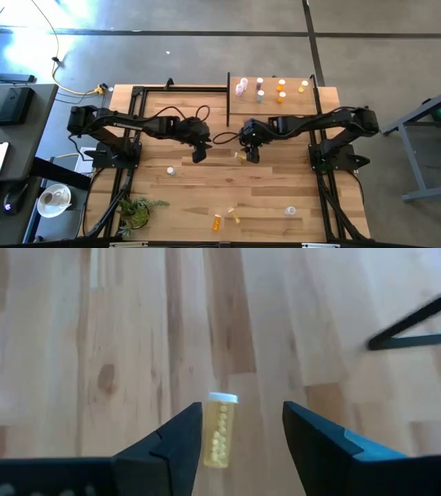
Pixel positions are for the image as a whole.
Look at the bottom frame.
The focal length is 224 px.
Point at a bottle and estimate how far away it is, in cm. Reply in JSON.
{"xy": [220, 433], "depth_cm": 21.0}
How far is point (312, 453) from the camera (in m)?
0.08
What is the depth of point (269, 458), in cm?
20.7
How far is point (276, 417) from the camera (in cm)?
21.5
